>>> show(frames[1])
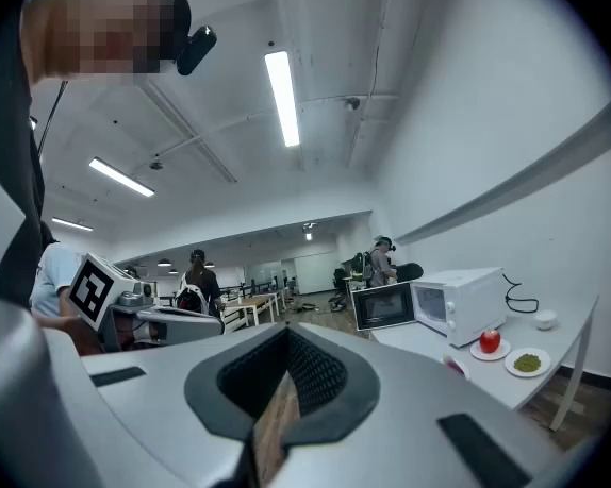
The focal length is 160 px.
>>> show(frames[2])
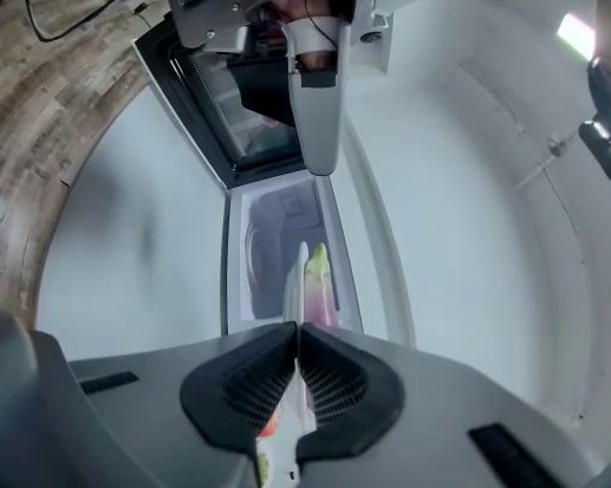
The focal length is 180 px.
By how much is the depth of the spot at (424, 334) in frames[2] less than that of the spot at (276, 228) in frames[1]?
2.20 m
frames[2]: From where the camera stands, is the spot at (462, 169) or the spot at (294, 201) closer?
The spot at (294, 201)
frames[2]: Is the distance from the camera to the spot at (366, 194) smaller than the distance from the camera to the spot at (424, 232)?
No
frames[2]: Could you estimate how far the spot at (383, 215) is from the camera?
About 1.40 m
